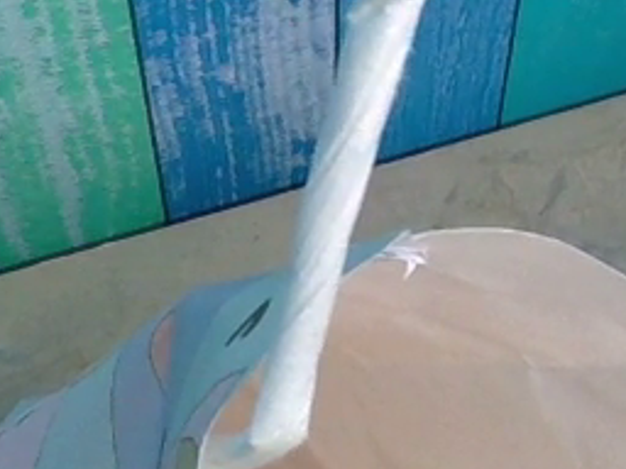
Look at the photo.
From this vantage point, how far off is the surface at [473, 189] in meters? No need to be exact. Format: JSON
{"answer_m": 0.50}

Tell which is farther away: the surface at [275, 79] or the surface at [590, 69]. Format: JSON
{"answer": "surface at [590, 69]"}

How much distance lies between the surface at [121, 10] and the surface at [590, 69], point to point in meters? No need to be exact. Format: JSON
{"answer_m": 0.27}

